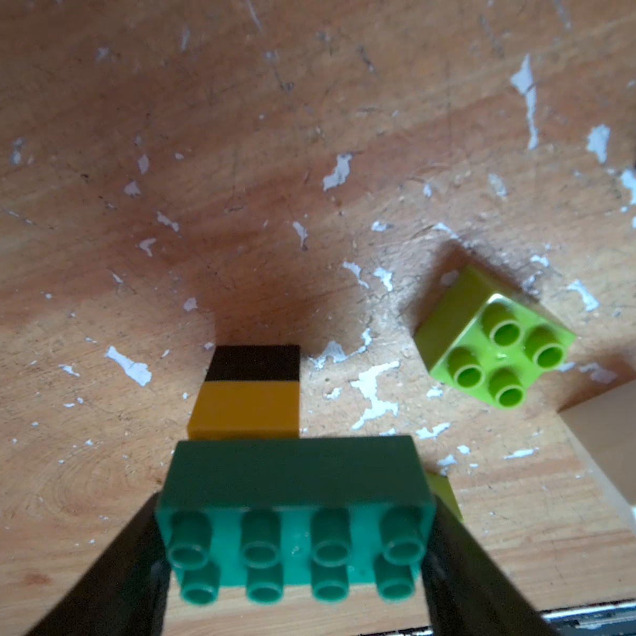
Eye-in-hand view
From the jaws, how far left or right is the black cube at (253, 363) (cm)? Answer in JSON. Count left as positive.
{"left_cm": 1.3}
Move the jaws to point at the long dark green brick: how far each way (cm)? Answer in JSON. Use signs: + is left and up.
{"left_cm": 0.0, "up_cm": 1.5}
How much more forward travel do the fingers need to be level with the black cube at (253, 363) (cm)? Answer in JSON.
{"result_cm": 4.0}
To point the jaws dead-on at the yellow cube at (245, 409), how much should they move horizontally and vertically in the tool frame (cm)? Answer in JSON. Use signs: + is left and up.
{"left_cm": 1.4, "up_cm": 1.5}
How much further along its pointing direction must the tool tip go to reach the level of the yellow cube at (245, 409) (cm)? Answer in JSON.
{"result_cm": 2.0}
